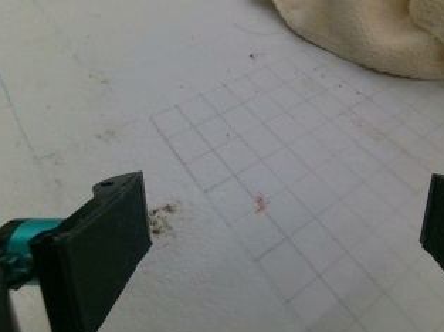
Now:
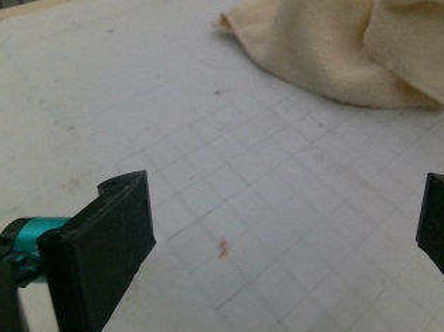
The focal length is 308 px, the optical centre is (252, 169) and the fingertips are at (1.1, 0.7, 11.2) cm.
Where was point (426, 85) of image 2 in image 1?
out of view
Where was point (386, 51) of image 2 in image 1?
[433, 17]
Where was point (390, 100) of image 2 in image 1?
[431, 70]
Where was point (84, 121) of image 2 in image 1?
[118, 76]
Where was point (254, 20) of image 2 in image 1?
out of view
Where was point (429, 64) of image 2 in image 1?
out of view
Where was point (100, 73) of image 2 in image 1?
[132, 31]
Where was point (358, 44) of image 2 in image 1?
[402, 11]
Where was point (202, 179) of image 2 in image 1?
[237, 137]
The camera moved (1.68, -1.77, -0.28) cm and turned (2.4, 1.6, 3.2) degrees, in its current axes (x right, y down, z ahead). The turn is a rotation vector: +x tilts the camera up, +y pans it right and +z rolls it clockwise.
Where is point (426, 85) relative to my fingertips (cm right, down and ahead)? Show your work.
In image 1: out of view, so can't triangulate
Depth by eye ≈ 23.0 cm
Right of the camera = (x - centre x) × depth / focal length = (426 - 252) × 23.0 / 308 = 13.0 cm
Down from the camera = (y - centre y) × depth / focal length = (85 - 169) × 23.0 / 308 = -6.3 cm
Offset = (right, down, depth) - fingertips = (13.0, -6.3, 23.0) - (1.1, 0.7, 11.2) = (11.9, -7.0, 11.8) cm
Would the fingertips close on that exact spot? no
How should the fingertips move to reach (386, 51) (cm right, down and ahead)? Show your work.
In image 1: (433, 17)
Lens distortion: small
Corrected for the turn = (433, 17) rotated by (-2.4, -1.6, -3.2) degrees = (410, 26)
Parallax in y = 26 - 51 = -25 px
Pixels from centre = 26 - 169 = -143 px
Depth = (focal length × move down - pixels from centre × move ahead) / parallax = (308 × (-1.77) - (-143) × (-0.28)) / (-25) = (-545.16 - 40.04) / (-25) = -585.2 / (-25) = 23.4 cm
Right of the camera = (x - centre x) × depth / focal length = (386 - 252) × 23.4 / 308 = 10.2 cm
Down from the camera = (y - centre y) × depth / focal length = (51 - 169) × 23.4 / 308 = -9.0 cm
Offset = (right, down, depth) - fingertips = (10.2, -9.0, 23.4) - (1.1, 0.7, 11.2) = (9.1, -9.7, 12.2) cm
Would the fingertips close on that exact spot? no
